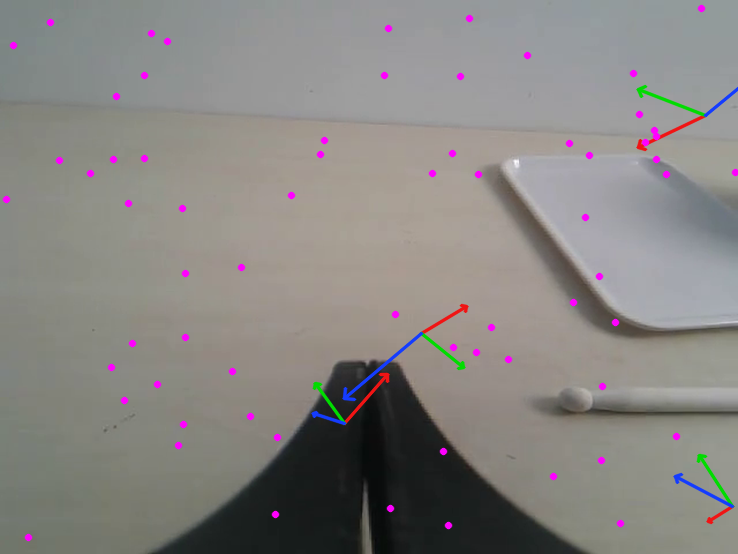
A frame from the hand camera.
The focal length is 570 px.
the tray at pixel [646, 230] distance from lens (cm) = 51.1
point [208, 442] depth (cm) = 30.2
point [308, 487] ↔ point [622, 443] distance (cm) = 30.1
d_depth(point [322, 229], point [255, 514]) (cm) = 41.1
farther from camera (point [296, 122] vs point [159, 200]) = point [296, 122]
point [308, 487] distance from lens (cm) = 7.1
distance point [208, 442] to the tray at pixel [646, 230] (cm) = 41.1
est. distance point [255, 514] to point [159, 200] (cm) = 46.5
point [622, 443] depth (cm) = 32.0
